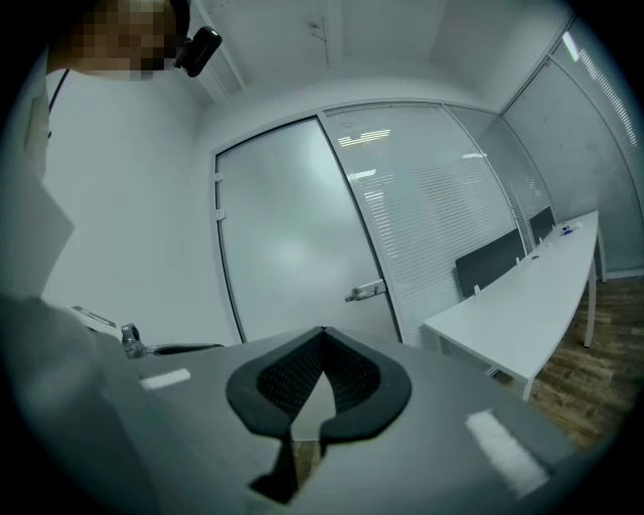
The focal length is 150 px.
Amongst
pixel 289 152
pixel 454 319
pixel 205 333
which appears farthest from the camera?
pixel 289 152

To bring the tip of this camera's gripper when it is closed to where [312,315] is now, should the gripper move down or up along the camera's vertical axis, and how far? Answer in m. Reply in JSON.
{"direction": "down", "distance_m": 0.265}

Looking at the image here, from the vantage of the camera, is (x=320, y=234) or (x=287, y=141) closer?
(x=320, y=234)

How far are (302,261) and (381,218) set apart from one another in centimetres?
48.5

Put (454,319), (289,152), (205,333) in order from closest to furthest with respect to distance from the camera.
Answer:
(454,319) < (205,333) < (289,152)

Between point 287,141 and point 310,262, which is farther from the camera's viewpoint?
point 287,141

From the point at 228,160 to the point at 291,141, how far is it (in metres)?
0.49

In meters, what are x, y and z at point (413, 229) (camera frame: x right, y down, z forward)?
(0.494, -0.134, 0.764)

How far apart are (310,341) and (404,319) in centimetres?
78.5

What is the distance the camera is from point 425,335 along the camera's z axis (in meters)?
0.69

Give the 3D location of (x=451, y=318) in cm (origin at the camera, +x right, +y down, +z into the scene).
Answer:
(61.3, 31.0, 57.0)

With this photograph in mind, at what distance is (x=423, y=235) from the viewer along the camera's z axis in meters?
0.76

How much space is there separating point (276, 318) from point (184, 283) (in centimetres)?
67.0

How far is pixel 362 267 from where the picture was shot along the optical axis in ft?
2.52

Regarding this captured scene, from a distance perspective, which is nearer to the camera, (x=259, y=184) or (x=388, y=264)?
(x=388, y=264)

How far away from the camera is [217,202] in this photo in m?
0.88

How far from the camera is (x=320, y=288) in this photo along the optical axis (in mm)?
767

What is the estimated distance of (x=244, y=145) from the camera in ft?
3.06

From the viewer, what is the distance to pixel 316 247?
2.606ft

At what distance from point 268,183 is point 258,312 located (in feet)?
2.52

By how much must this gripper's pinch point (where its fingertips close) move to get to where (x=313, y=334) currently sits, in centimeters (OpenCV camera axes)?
(0.0, 0.0, -1.4)

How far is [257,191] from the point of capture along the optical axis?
86.4 cm

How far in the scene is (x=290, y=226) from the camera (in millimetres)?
819

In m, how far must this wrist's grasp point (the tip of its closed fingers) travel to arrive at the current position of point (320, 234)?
0.71

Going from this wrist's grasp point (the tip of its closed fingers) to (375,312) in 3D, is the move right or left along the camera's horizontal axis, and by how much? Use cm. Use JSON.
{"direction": "right", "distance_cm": 27.6}

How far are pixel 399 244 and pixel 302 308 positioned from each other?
61.5 cm

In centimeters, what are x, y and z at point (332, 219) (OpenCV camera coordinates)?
(4.8, -18.5, 80.8)
